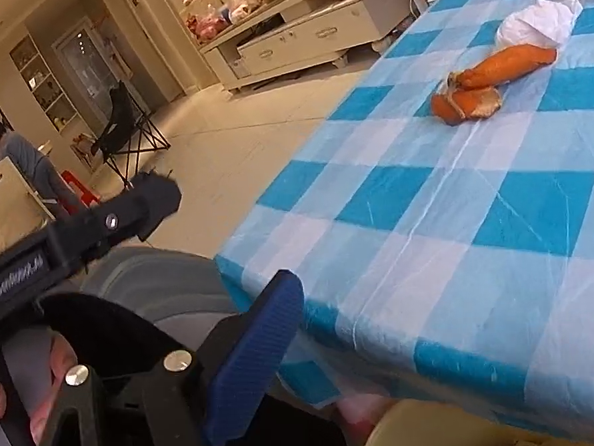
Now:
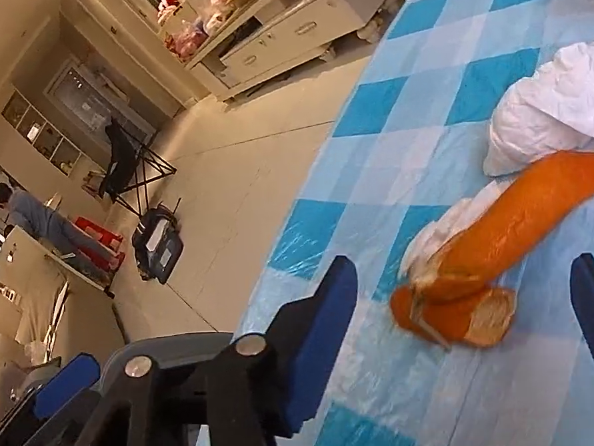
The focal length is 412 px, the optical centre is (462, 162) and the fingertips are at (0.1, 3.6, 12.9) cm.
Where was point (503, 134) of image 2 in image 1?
[503, 33]
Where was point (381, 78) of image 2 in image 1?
[420, 32]
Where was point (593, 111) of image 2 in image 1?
[552, 26]
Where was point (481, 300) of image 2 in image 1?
[487, 92]
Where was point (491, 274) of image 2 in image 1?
[494, 79]
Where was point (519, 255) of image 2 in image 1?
[508, 80]
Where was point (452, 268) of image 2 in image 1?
[473, 72]
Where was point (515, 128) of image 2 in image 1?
[511, 30]
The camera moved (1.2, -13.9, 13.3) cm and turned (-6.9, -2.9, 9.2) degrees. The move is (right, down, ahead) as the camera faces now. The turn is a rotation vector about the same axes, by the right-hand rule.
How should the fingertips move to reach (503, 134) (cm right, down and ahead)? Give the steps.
Match in image 1: (503, 33)
Lens distortion: small
Without the rotation = (503, 33) rotated by (6.9, 2.9, -9.2) degrees = (500, -32)
Parallax in y = -32 - 134 = -166 px
Pixels from centre = -32 - 162 = -194 px
Depth = (focal length * move down - pixels from centre * move ahead) / parallax = (412 * (-13.9) - (-194) * 13.3) / (-166) = (-5726.8 - (-2580.2)) / (-166) = -3146.6 / (-166) = 19.0 cm
Right of the camera = (x - centre x) * depth / focal length = (503 - 462) * 19.0 / 412 = 1.9 cm
Down from the camera = (y - centre y) * depth / focal length = (134 - 162) * 19.0 / 412 = -1.3 cm
From the fingertips = (right, down, depth) - fingertips = (1.9, -1.3, 19.0) - (0.1, 3.6, 12.9) = (1.8, -4.9, 6.1) cm
Would the fingertips close on that exact spot? no
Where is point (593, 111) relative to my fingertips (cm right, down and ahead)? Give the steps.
Match in image 1: (552, 26)
Lens distortion: too large to triangulate
Estimated depth: about 16.9 cm
Right of the camera: about 5.6 cm
Down from the camera: about -2.1 cm
From the fingertips = (right, down, depth) - fingertips = (5.6, -2.1, 16.9) - (0.1, 3.6, 12.9) = (5.5, -5.7, 4.0) cm
Would the fingertips close on that exact spot? no
